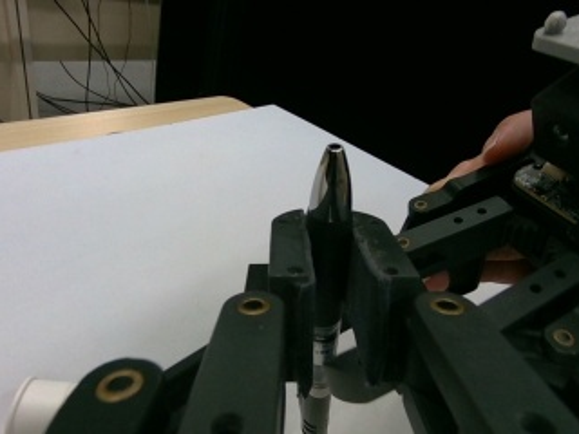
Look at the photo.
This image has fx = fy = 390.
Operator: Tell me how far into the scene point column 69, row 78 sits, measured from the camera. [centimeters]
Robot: About 179.8cm from the camera.
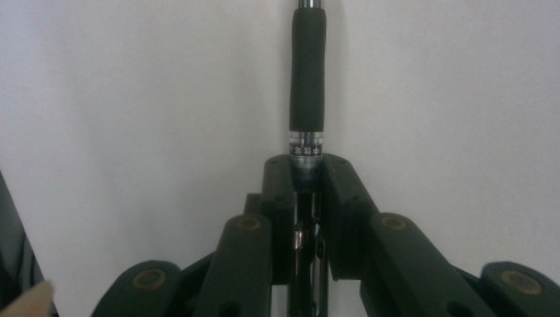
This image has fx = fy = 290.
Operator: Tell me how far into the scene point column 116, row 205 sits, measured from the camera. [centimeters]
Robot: About 11.7cm from the camera.
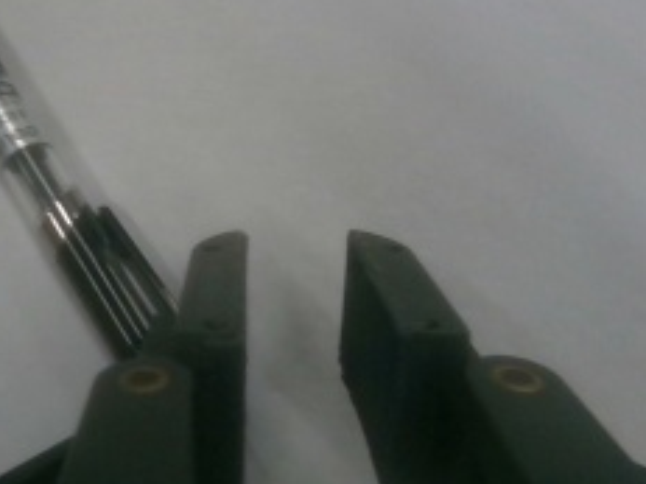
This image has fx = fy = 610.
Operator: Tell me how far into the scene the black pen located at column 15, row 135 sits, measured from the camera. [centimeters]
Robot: About 11.4cm from the camera.
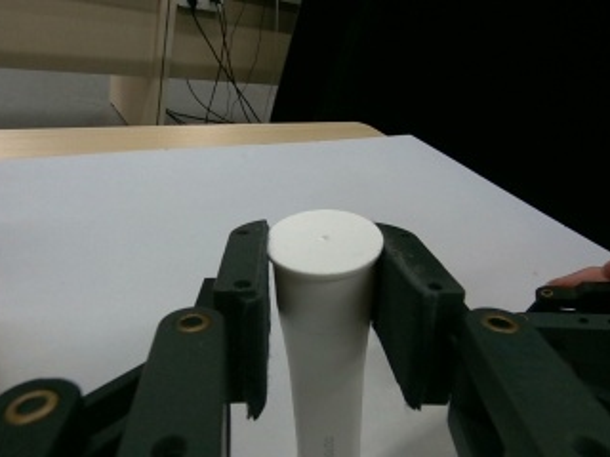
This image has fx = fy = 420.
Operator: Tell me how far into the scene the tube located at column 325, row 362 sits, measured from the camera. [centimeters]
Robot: About 10.1cm from the camera.
